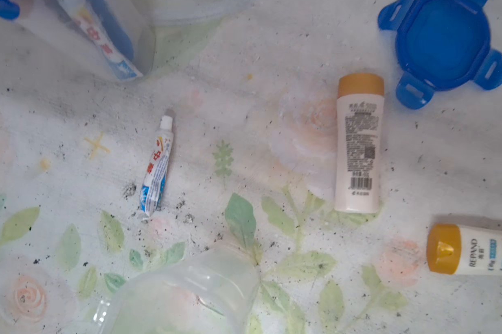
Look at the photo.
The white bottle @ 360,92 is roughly 3.7 centimeters across.
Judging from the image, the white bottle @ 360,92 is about 12.1 centimeters long.
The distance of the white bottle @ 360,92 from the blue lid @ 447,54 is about 9.5 centimeters.
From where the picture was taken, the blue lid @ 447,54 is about 26.2 centimeters away.
